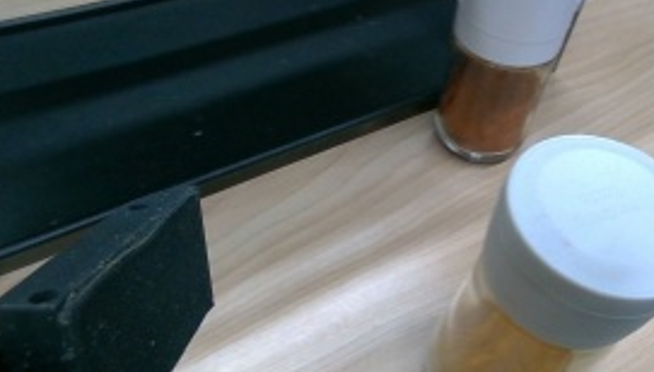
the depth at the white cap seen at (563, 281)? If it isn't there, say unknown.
12.5 cm
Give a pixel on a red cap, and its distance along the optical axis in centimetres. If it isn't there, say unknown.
unknown
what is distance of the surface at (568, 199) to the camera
13.7 cm
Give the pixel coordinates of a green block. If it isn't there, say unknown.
unknown
